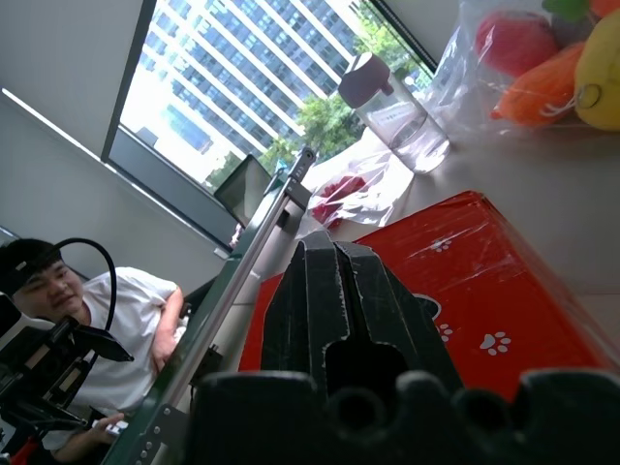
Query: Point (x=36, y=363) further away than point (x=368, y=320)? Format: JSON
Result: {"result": true}
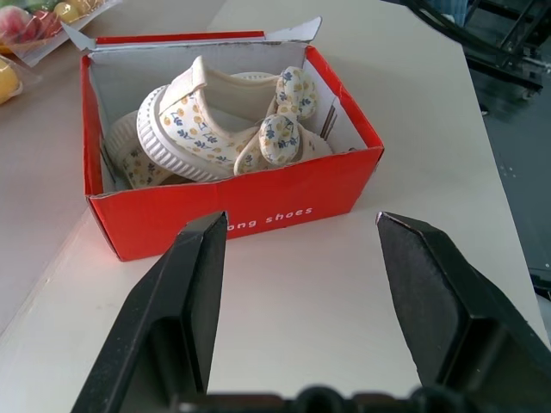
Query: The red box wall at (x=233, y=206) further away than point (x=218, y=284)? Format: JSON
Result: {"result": true}
